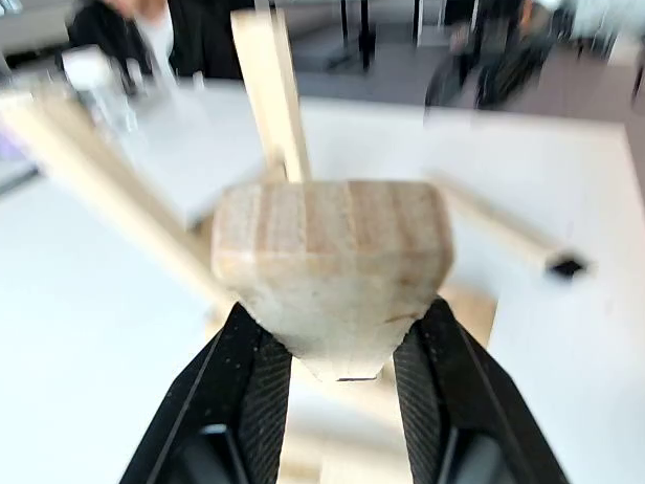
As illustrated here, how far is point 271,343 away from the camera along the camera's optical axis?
0.223 ft

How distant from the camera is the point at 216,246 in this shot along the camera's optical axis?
53 millimetres

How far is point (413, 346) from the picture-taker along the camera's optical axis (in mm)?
67

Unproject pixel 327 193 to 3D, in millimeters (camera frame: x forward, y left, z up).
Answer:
(54, -1, 8)

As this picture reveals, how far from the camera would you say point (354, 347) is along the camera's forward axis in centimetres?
7.7

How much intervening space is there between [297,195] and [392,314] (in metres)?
0.028

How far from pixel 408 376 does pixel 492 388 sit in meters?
0.019

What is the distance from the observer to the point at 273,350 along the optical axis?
6.9 cm

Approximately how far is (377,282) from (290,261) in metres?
0.015

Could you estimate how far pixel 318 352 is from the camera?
0.081 metres

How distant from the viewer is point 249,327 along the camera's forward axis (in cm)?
6.6

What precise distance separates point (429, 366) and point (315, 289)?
0.089 feet

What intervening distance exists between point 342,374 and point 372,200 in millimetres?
77

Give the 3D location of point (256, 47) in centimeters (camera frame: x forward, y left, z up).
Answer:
(24.1, 4.8, 13.9)

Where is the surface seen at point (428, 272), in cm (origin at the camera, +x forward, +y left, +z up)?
(5.2, -1.8, -0.5)

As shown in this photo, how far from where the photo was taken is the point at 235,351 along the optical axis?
6.2 cm

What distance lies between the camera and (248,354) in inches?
2.39

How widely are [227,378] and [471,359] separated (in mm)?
47
